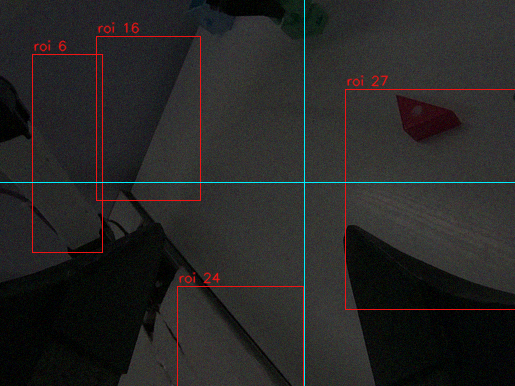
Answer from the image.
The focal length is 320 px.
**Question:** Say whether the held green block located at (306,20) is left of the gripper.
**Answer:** No

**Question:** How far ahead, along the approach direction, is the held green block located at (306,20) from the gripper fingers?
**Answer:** Still 377mm.

